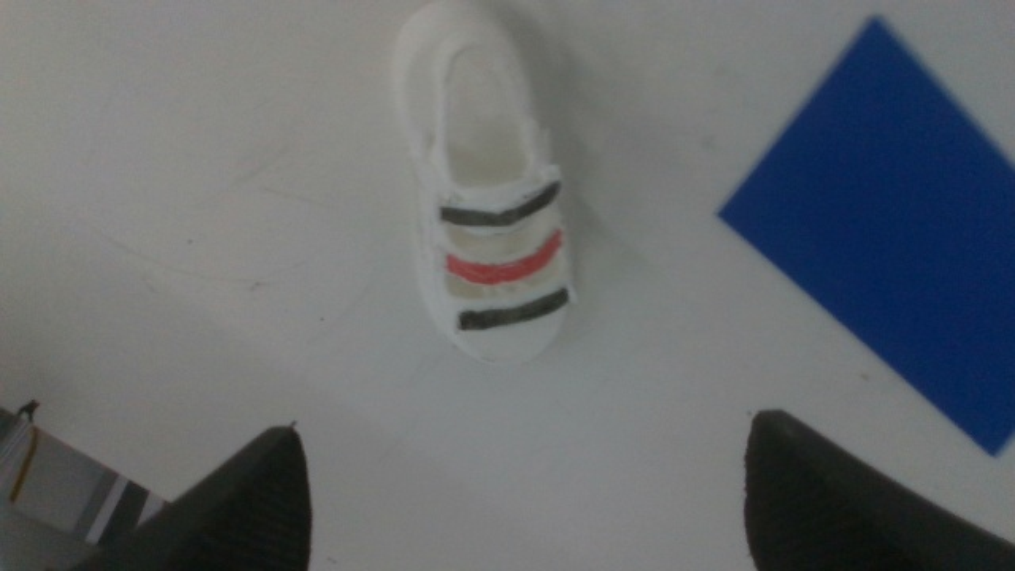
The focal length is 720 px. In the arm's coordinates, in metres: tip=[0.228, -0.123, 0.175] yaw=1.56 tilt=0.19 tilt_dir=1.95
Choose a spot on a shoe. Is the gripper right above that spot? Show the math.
Shoe: pixel (492, 240)
Going straight down, the gripper lands at: (451, 257)
Error right in the image ≈ 0.014 m
Error up in the image ≈ 0.005 m
Image right, in the arm's axes = (cos(yaw), sin(yaw)) = (cos(1.56), sin(1.56)) = (0.011, 1.000)
Image up, in the arm's axes = (-sin(yaw), cos(yaw)) = (-1.000, 0.011)
Move = error right × image right + error up × image up = 0.014 × (0.011, 1.000) + 0.005 × (-1.000, 0.011) = (-0.005, 0.014) m
New position = tip + move = (0.228, -0.123) + (-0.005, 0.014) = (0.223, -0.109) m
Distance to move = √((-0.005)² + 0.014²) = 0.015 m
Lined up (within 0.02 m)? 0.015 < 0.02, so yes
